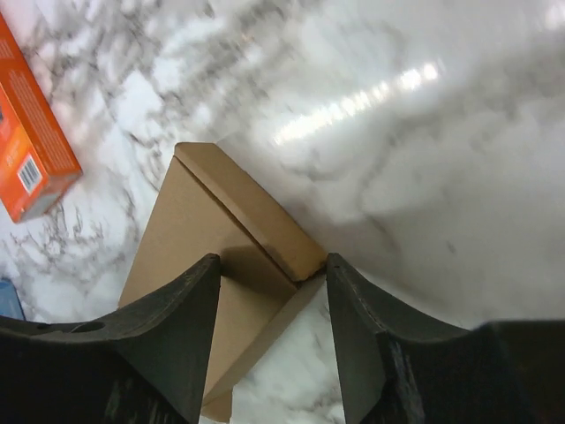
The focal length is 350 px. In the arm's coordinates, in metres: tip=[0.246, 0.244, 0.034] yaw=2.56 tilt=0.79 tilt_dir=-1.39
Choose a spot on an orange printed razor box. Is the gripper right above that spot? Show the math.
Orange printed razor box: pixel (40, 167)
Going straight down, the gripper lands at: (270, 259)
Offset right in the picture ≈ -0.188 m
Offset up in the picture ≈ 0.022 m
Picture right, in the arm's axes = (cos(yaw), sin(yaw)) = (cos(2.56), sin(2.56)) = (-0.836, 0.549)
Picture up, in the arm's axes = (-sin(yaw), cos(yaw)) = (-0.549, -0.836)
Move = offset right × picture right + offset up × picture up = -0.188 × (-0.836, 0.549) + 0.022 × (-0.549, -0.836) = (0.145, -0.122) m
Target = tip + move = (0.246, 0.244) + (0.145, -0.122) = (0.391, 0.122) m
Distance to move = √(0.145² + (-0.122)²) = 0.189 m
Lined up (within 0.02 m)? 0.189 ≥ 0.02, so no
